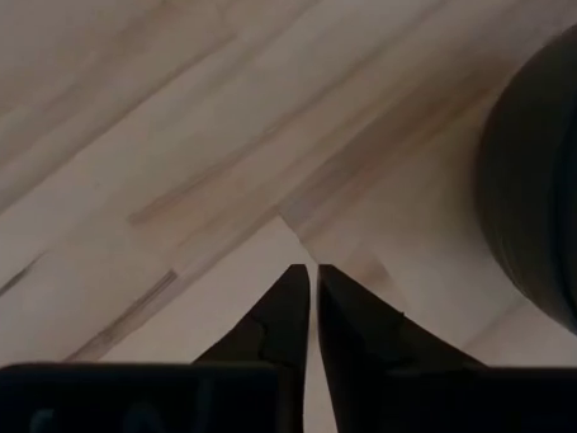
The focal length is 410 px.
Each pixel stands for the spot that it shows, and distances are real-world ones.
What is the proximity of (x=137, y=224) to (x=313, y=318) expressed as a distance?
92 millimetres

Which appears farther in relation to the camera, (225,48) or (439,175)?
(439,175)

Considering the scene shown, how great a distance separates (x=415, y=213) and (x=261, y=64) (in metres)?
0.105

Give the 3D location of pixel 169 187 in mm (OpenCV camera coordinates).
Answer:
(-49, -12, 167)

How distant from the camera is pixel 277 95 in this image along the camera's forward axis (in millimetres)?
175

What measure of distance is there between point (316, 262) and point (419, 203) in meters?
0.061

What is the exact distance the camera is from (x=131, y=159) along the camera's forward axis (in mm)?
161

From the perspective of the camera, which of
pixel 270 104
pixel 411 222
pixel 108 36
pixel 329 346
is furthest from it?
pixel 411 222

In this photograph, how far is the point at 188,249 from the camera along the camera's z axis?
0.572 feet

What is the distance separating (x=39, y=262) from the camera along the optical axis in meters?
0.156

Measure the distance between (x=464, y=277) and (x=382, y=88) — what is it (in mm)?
114

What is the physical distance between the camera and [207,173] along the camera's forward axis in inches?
6.75

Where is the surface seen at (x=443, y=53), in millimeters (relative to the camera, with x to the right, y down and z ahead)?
(74, -78, 198)

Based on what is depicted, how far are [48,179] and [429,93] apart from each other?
0.171 meters

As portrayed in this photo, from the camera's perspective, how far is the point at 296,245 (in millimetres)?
191

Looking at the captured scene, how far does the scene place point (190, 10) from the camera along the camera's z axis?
0.518 ft

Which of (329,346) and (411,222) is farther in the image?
(411,222)

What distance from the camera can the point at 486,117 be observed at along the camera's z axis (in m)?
0.212

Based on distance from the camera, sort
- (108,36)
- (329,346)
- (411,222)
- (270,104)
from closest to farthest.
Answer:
(329,346) → (108,36) → (270,104) → (411,222)

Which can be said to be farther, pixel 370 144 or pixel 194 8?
pixel 370 144

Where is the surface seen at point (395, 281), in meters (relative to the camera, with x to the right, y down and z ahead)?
(0.055, 0.033, 0.213)

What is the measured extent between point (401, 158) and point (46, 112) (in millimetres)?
153

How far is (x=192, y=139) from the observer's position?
16.7cm
